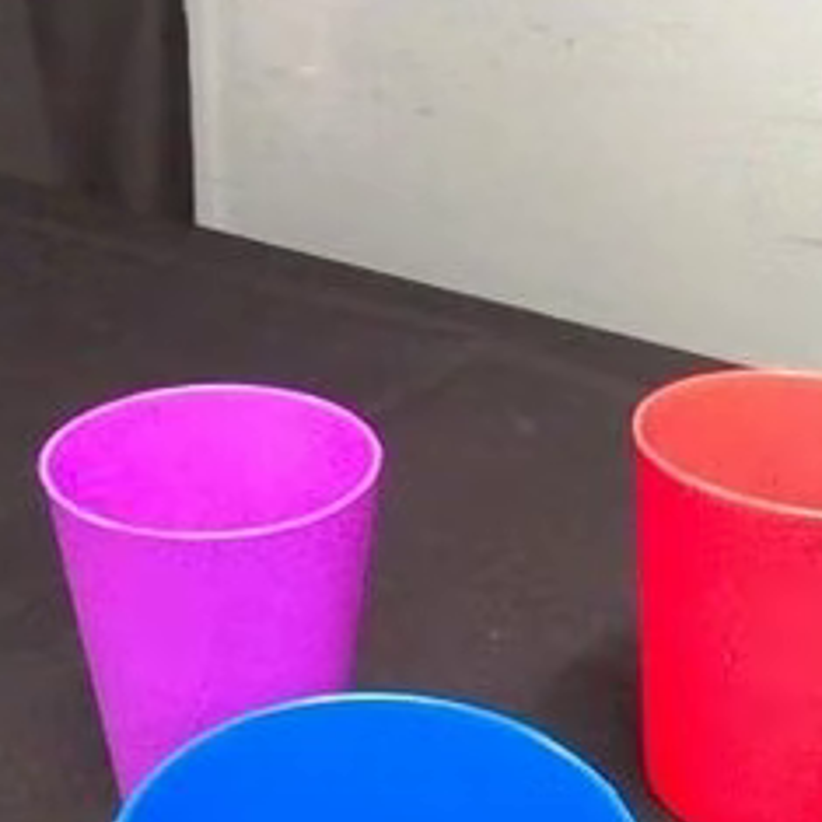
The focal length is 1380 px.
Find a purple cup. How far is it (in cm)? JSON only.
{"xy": [211, 501], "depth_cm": 29.4}
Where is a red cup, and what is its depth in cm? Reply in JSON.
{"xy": [771, 456], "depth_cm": 29.2}
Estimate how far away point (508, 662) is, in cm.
33.7
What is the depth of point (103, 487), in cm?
28.0
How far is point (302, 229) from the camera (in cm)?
99.8
